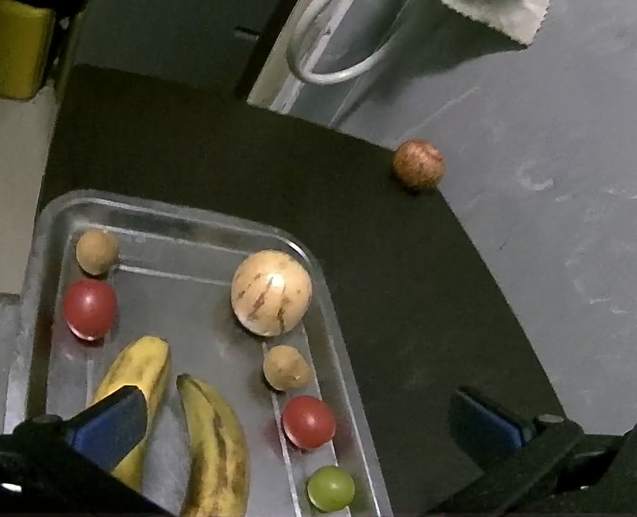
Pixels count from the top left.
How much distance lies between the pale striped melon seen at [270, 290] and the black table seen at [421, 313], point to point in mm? Just about 189 mm.
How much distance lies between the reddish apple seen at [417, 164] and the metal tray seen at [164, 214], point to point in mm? Just about 336 mm.
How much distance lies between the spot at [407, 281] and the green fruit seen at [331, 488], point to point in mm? Just about 248 mm.
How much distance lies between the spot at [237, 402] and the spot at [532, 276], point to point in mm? Just about 389 mm.
